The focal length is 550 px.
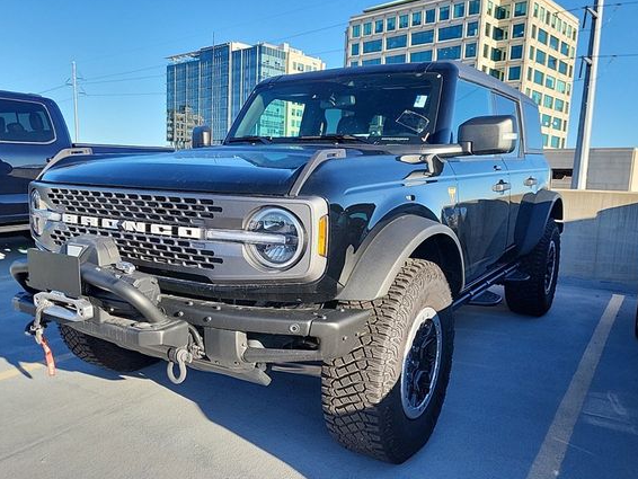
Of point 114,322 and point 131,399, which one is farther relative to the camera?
point 131,399

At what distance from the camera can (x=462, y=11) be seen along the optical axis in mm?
74676

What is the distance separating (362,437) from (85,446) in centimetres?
139

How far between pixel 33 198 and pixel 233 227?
140 centimetres

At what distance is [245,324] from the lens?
2156 millimetres

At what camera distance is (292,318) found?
2.15 metres

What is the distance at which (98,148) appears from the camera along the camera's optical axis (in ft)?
24.2

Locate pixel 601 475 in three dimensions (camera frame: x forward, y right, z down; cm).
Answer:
(263, 133, 111)

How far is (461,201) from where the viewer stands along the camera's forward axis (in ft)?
10.8

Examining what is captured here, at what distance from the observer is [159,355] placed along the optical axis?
234 centimetres

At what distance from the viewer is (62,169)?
2861 millimetres

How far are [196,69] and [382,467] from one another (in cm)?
5268

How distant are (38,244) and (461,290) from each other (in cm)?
234

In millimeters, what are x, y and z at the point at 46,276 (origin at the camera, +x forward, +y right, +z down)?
(2424, -1210, 165)

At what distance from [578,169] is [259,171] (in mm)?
12597

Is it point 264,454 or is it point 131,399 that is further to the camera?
point 131,399

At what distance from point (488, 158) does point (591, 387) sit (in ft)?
5.51

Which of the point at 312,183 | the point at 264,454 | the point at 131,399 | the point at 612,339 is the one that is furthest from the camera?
the point at 612,339

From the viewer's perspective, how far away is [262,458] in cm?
267

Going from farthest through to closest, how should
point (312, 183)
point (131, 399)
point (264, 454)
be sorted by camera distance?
point (131, 399) → point (264, 454) → point (312, 183)

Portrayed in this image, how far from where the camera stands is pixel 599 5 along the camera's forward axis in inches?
543

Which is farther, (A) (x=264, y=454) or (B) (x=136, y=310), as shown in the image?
(A) (x=264, y=454)

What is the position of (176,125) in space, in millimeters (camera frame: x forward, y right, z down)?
(39239, -10172, -8119)
